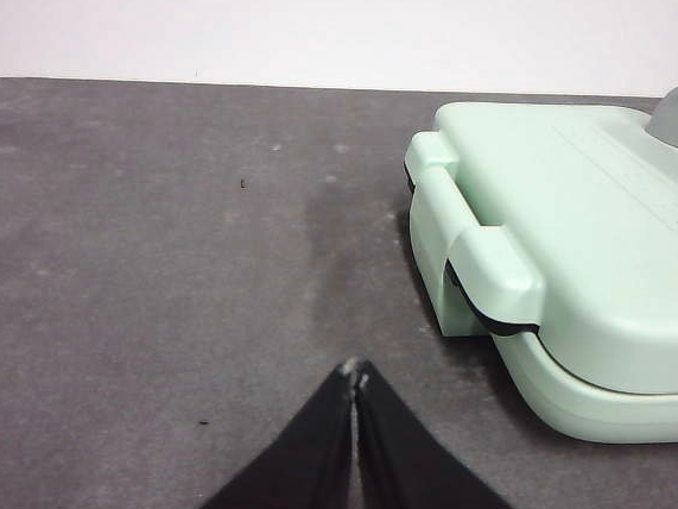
Let me know the depth of the spot at pixel (255, 5). (in cm) Answer in a sentence. Its depth is about 62.6 centimetres.
Depth reading at the spot at pixel (474, 339)? (in cm) Tell me briefly. Looks like 30.8 centimetres.
I want to know how far the spot at pixel (517, 211) is from the camera. (in cm) Answer in a sentence. Its depth is about 26.6 centimetres.
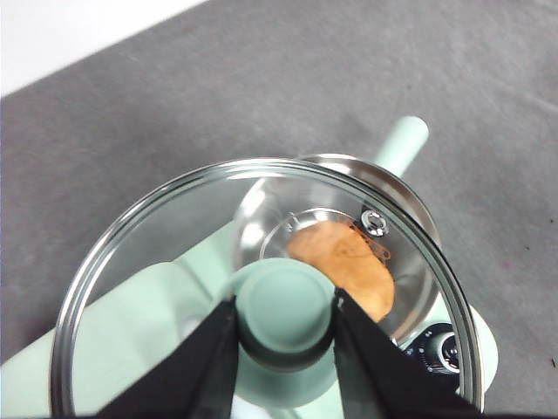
Let me know the depth of the spot at pixel (112, 379). (in cm) Answer in a sentence. Its depth is about 29.1 centimetres.
Depth reading at the spot at pixel (18, 108)? (in cm) Tell me briefly. Looks like 47.2 centimetres.
I want to know how far the spot at pixel (452, 243) is from the camera. (in cm) Answer in a sentence. Its depth is about 45.2 centimetres.
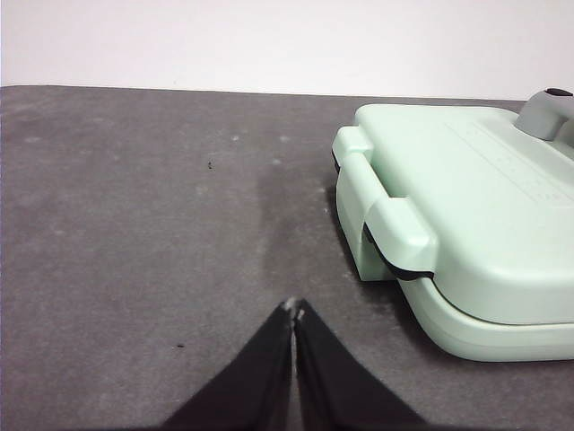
Let me know the depth of the spot at pixel (196, 368). (in cm) Answer in a sentence. Its depth is about 23.9 centimetres.
Depth reading at the spot at pixel (113, 118)? (in cm) Tell me briefly. Looks like 55.2 centimetres.
I want to know how far the spot at pixel (167, 258) is from the camera. (in cm) Answer in a sentence. Its depth is about 31.8 centimetres.
